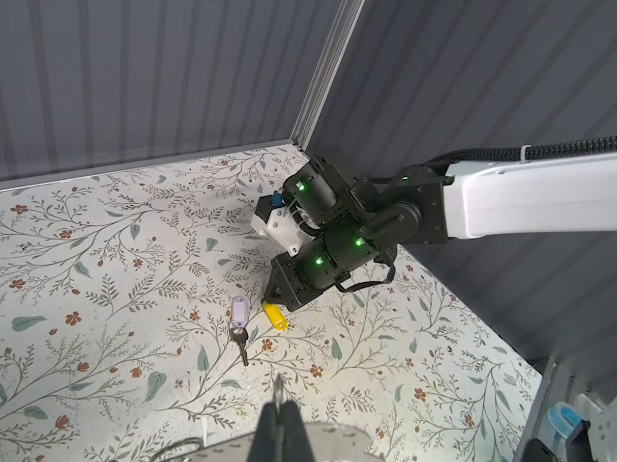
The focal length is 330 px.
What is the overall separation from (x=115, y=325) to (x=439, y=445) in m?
0.446

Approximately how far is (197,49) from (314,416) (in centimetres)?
58.3

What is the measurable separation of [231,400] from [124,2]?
529 millimetres

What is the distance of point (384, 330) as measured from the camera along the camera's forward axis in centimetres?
56.0

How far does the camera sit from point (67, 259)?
416 millimetres

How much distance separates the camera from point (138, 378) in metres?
0.359

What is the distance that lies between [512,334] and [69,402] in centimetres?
78.4

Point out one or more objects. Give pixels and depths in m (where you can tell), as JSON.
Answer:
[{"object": "floral tabletop", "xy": [10, 294], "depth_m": 0.359}, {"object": "flat grey key ring", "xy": [337, 451]}, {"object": "yellow key", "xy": [275, 315], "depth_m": 0.480}]

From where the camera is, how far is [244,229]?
0.593 m

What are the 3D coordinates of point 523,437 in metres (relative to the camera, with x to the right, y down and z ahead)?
(0.318, 0.289, 0.528)

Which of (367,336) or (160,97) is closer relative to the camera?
(367,336)

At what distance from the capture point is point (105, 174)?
54.6cm

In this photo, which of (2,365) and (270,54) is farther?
(270,54)

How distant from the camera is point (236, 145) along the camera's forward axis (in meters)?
0.807

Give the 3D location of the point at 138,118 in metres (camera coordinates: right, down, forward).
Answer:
(-0.311, -0.193, 0.576)

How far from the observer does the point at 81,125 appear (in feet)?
1.679

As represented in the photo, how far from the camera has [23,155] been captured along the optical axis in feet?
1.566

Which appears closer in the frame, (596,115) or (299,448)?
(299,448)
